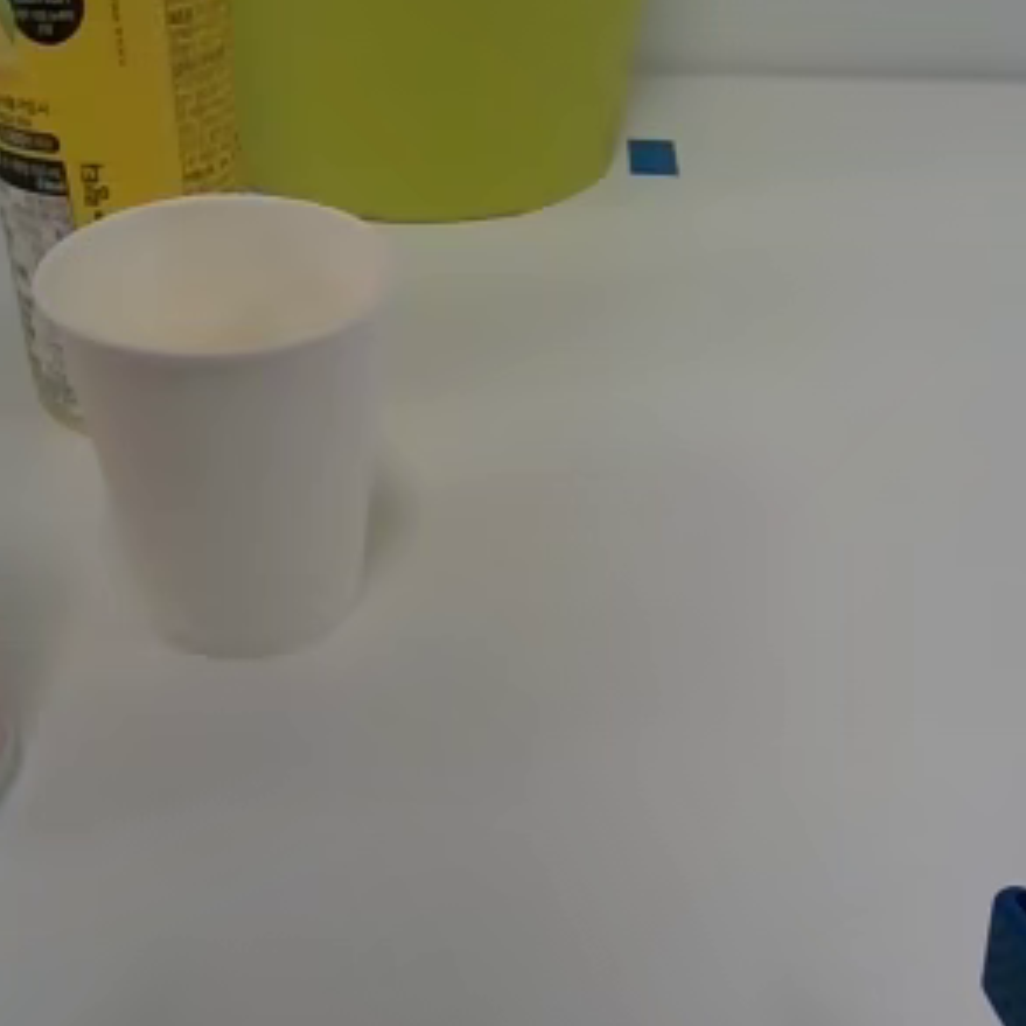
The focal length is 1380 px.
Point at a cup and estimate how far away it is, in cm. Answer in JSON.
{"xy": [225, 390], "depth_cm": 25.2}
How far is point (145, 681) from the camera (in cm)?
29.6
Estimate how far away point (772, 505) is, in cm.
35.2
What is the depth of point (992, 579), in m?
0.329
